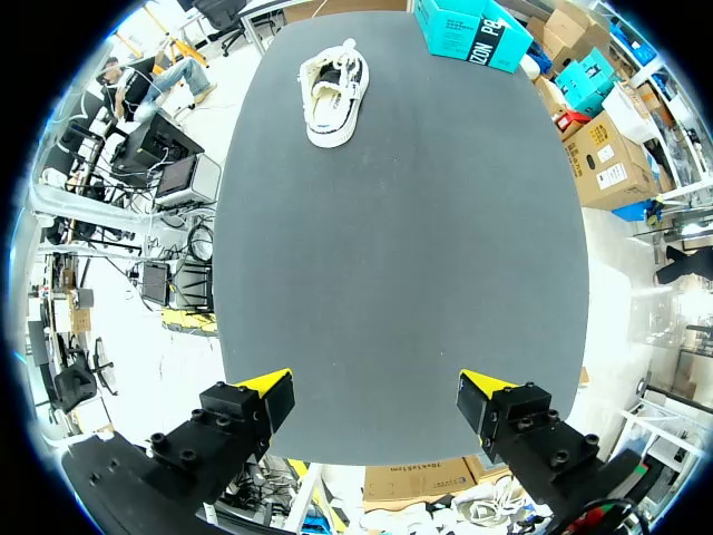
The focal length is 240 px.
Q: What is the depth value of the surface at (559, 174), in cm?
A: 32.5 centimeters.
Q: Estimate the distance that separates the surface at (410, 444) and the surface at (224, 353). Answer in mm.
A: 349 millimeters.
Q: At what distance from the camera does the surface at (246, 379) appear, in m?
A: 0.328 meters.
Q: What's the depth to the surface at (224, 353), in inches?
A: 13.0 inches.
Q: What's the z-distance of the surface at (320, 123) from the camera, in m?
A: 0.286 meters.
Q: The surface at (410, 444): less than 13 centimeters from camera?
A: No.
